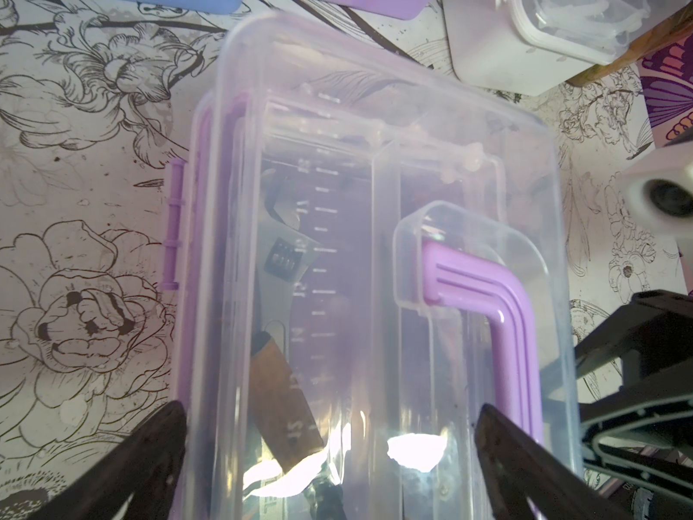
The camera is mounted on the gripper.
Using depth, how far is the surface at 579,292 from the surface at 94,261 (centimetres)? A rough figure will do.
The surface at 579,292 and the surface at 94,261 are 46 cm apart.
Using depth, how far is the surface at 568,112 from the surface at 147,397 (centimetres)? A rough figure will do.
The surface at 568,112 and the surface at 147,397 are 52 cm apart.
Using depth, how far is the surface at 51,368 from the surface at 341,24 (centimetres)? A rough figure will do.
The surface at 51,368 and the surface at 341,24 are 29 cm apart.
Report the depth value at the surface at 568,112. (in centimetres) A rough figure will do.
From the look of it, the surface at 568,112 is 38 cm from the camera.
Between the surface at 579,292 and the surface at 137,92, which is nearer the lens?
Between the surface at 579,292 and the surface at 137,92, the nearer to the camera turns out to be the surface at 137,92.
